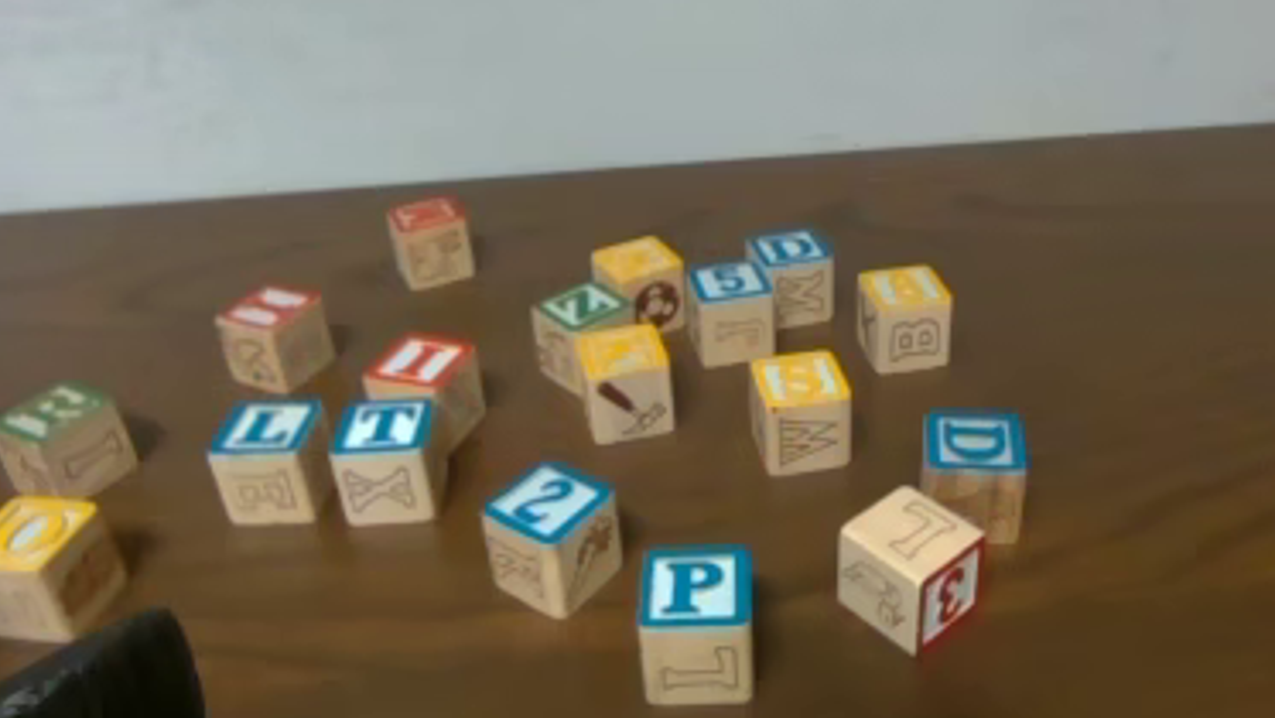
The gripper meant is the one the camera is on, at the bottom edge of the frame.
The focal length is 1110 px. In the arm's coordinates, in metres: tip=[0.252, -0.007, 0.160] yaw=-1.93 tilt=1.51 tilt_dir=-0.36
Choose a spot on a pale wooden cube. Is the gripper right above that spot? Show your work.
Pale wooden cube: at (42, 572)
Going straight down, the gripper lands: below the picture
Offset right in the picture ≈ -0.209 m
Offset up in the picture ≈ 0.172 m
Picture right, in the arm's axes = (cos(yaw), sin(yaw)) = (cos(-1.93), sin(-1.93)) = (-0.352, -0.936)
Picture up, in the arm's axes = (-sin(yaw), cos(yaw)) = (0.936, -0.352)
Move = offset right × picture right + offset up × picture up = -0.209 × (-0.352, -0.936) + 0.172 × (0.936, -0.352) = (0.235, 0.135) m
Target = tip + move = (0.252, -0.007) + (0.235, 0.135) = (0.487, 0.128) m
Distance to move = √(0.235² + 0.135²) = 0.271 m
Lined up (within 0.02 m)? 0.271 ≥ 0.02, so no
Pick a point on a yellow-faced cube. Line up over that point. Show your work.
Yellow-faced cube: at (801, 384)
Going straight down, the gripper lands: below the picture
Offset right in the picture ≈ 0.009 m
Offset up in the picture ≈ 0.257 m
Picture right, in the arm's axes = (cos(yaw), sin(yaw)) = (cos(-1.93), sin(-1.93)) = (-0.352, -0.936)
Picture up, in the arm's axes = (-sin(yaw), cos(yaw)) = (0.936, -0.352)
Move = offset right × picture right + offset up × picture up = 0.009 × (-0.352, -0.936) + 0.257 × (0.936, -0.352) = (0.237, -0.099) m
Target = tip + move = (0.252, -0.007) + (0.237, -0.099) = (0.489, -0.106) m
Distance to move = √(0.237² + (-0.099)²) = 0.257 m
Lined up already (within 0.02 m)? 0.257 ≥ 0.02, so no
